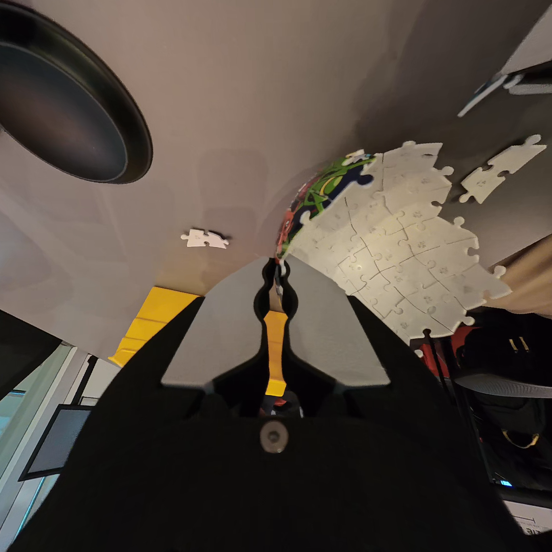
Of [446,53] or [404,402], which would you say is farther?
[446,53]

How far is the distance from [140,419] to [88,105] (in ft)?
0.51

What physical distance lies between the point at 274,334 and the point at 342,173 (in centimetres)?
27.7

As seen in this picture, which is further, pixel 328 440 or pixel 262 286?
pixel 262 286

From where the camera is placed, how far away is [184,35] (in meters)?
0.11

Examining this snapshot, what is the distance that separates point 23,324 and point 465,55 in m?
1.26

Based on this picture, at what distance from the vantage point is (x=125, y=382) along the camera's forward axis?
0.06 metres

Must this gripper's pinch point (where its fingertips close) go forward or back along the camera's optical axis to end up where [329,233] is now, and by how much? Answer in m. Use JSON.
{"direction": "forward", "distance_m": 0.040}

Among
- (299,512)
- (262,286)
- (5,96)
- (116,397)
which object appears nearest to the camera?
(299,512)

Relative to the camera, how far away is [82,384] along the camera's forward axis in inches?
55.45

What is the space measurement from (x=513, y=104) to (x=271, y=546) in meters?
0.19

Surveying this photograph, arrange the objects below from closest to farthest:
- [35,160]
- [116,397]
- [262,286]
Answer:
[116,397] → [262,286] → [35,160]

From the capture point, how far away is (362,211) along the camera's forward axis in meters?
0.17

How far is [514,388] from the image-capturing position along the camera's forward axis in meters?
0.32

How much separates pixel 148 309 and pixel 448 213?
33.7cm

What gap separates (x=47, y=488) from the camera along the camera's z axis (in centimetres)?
338.0

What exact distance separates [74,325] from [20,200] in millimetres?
451

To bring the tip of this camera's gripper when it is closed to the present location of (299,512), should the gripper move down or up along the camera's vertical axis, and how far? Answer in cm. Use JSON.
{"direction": "down", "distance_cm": 5.1}

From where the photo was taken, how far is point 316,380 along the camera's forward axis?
65mm

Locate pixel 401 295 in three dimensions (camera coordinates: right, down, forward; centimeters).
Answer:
(9.8, 1.6, 18.1)

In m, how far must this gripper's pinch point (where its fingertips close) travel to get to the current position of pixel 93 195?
0.17

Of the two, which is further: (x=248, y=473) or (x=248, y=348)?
(x=248, y=348)

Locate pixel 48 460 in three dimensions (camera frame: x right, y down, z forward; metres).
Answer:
(-1.127, 0.914, 1.147)

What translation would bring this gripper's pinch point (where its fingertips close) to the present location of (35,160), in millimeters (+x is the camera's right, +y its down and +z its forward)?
(-175, -74, 25)

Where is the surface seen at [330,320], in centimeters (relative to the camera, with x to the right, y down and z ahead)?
(2.0, 1.6, 8.3)

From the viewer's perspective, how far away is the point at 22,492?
3260mm

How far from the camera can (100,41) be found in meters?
0.11
